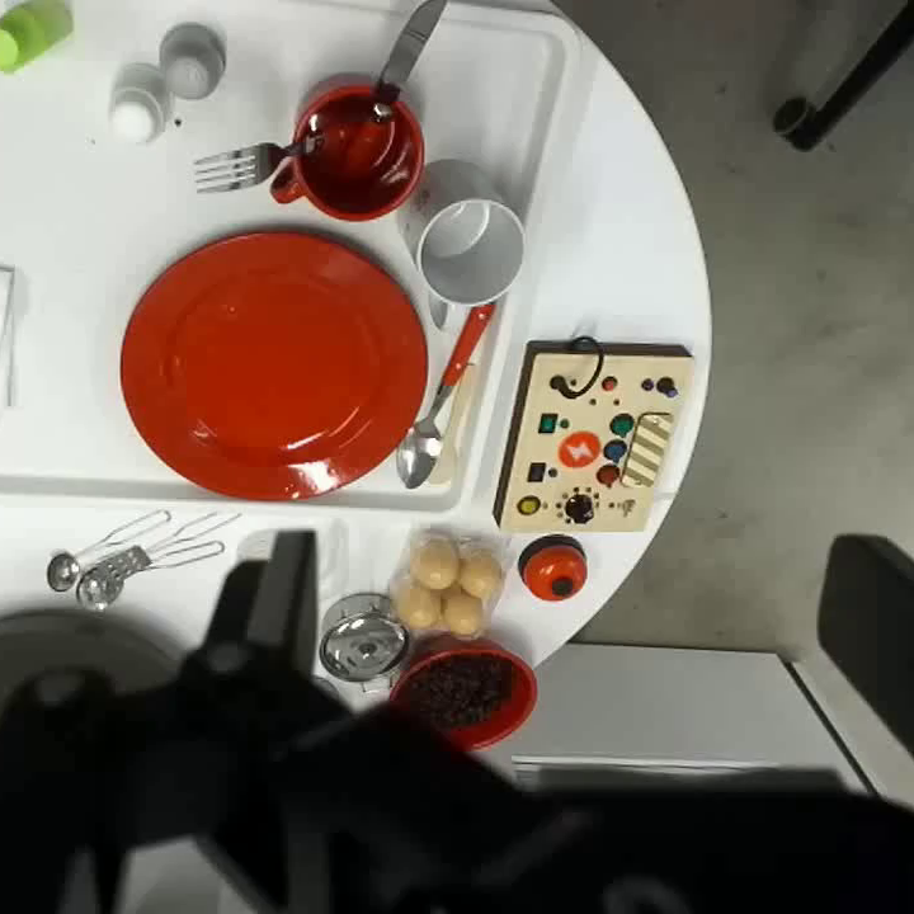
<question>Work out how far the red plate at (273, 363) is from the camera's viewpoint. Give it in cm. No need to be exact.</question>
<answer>78 centimeters</answer>
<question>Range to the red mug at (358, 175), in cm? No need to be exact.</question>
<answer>68 centimeters</answer>
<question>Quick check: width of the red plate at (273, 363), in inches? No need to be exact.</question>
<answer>10 inches</answer>
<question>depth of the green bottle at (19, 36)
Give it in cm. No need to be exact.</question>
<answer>53 centimeters</answer>
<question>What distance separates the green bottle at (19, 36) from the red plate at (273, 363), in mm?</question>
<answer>319 millimeters</answer>
